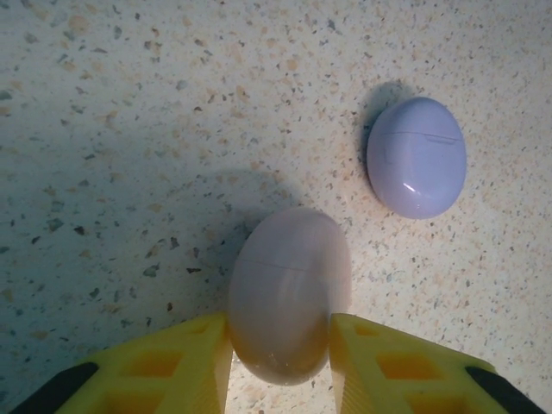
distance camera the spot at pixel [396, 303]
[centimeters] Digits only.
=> 14.6
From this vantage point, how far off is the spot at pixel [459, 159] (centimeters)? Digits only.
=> 13.7
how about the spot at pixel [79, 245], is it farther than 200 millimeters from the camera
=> no
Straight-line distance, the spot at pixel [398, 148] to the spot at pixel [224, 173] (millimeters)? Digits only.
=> 65
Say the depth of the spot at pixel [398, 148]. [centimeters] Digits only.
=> 12.3
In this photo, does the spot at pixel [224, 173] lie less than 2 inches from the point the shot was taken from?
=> no
